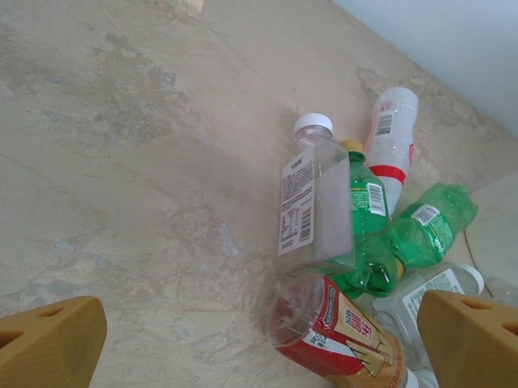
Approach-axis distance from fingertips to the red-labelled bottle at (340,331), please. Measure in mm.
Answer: The red-labelled bottle at (340,331): 83 mm.
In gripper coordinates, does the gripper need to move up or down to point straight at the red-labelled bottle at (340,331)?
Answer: Shift down.
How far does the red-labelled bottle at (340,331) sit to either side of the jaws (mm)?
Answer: Estimate: 57 mm right.
